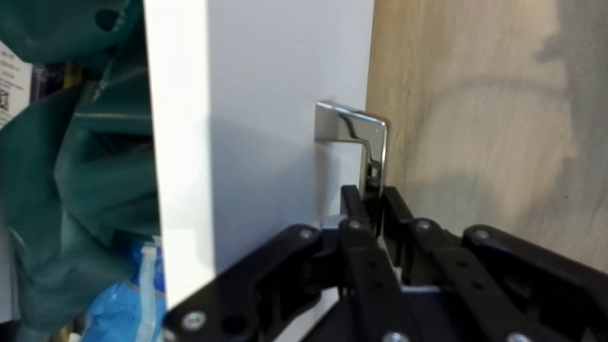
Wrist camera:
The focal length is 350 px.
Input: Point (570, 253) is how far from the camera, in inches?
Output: From the viewpoint of this photo, point (570, 253) is 31.8 inches away.
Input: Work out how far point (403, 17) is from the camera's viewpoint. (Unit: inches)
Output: The distance from the camera to point (403, 17) comes out to 33.3 inches.
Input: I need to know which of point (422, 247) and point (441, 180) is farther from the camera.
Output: Checking point (422, 247) against point (441, 180), the farther from the camera turns out to be point (441, 180).
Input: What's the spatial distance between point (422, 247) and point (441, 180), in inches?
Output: The 3D distance between point (422, 247) and point (441, 180) comes to 32.6 inches.
